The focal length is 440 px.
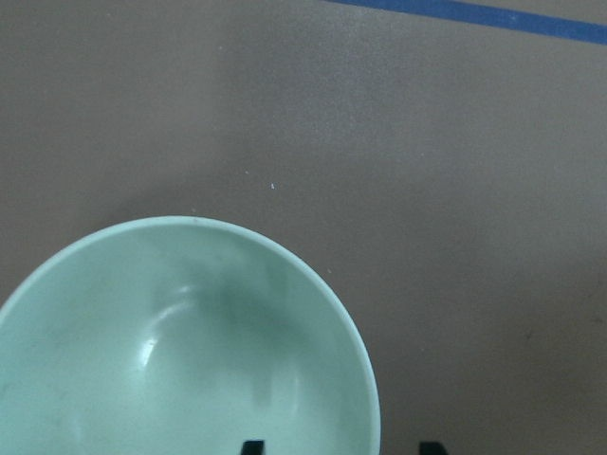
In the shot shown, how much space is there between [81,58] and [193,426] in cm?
17.9

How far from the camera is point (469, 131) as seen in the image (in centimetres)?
20.7

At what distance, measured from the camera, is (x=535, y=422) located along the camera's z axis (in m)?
0.19

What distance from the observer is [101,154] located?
0.20 metres

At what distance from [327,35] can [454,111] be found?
2.79 inches

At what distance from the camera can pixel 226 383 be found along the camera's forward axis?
19.1cm

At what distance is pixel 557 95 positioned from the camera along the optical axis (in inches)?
8.22

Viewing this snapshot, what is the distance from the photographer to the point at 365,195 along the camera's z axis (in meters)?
0.20

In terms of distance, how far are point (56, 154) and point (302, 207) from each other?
0.12 metres

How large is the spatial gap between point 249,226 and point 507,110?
0.13m

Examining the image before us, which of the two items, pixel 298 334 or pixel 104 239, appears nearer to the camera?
pixel 104 239

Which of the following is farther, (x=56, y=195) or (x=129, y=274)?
(x=56, y=195)

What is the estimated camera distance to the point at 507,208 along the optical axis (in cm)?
20.3

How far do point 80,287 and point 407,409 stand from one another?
0.14 metres

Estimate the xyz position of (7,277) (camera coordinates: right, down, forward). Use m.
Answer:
(-0.135, 0.023, 0.199)

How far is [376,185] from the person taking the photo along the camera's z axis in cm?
20.4

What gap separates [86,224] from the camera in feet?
0.66

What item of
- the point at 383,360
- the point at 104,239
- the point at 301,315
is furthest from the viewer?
the point at 383,360

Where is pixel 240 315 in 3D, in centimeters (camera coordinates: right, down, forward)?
(-2.8, 3.9, 19.3)

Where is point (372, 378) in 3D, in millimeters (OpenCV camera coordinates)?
(22, 50, 143)

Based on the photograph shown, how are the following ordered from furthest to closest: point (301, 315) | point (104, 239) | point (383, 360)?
point (383, 360)
point (301, 315)
point (104, 239)

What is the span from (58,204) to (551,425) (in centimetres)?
24.4

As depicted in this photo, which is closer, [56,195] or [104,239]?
[104,239]
